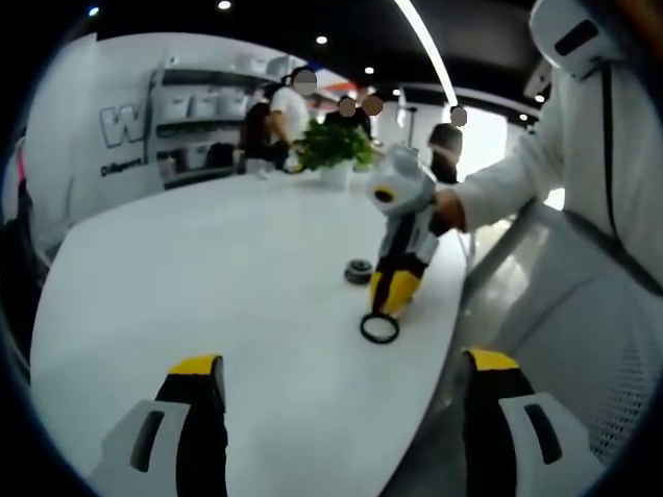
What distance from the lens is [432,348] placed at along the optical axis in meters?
0.211

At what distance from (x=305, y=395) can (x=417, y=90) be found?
20.284ft

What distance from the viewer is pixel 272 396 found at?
0.154m

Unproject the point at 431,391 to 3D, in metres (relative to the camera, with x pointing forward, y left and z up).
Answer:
(0.163, -0.093, -0.135)

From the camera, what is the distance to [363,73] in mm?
3540

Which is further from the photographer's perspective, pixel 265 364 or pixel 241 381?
pixel 265 364

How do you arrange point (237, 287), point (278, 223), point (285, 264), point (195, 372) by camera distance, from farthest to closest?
point (278, 223)
point (285, 264)
point (237, 287)
point (195, 372)

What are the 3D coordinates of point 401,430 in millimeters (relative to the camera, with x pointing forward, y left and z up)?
(128, -56, -149)

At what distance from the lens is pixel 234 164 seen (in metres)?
2.183

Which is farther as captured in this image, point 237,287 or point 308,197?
point 308,197

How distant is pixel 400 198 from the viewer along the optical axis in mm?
247

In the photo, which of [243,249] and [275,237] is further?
[275,237]

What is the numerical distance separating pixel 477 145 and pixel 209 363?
573.4cm

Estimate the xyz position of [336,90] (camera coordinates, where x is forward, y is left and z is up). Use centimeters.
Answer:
(342.0, -6.1, 300.3)

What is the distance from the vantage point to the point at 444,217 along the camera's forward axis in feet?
0.866

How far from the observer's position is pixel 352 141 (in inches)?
32.97

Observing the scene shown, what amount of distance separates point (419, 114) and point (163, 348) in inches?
236.89

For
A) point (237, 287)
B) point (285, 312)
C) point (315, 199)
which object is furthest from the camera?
point (315, 199)

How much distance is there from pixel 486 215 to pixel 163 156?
2719 millimetres

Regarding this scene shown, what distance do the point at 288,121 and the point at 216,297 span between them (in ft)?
5.226

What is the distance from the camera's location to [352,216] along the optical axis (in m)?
0.601

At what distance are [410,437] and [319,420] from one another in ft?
0.251

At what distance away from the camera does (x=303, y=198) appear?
737 millimetres
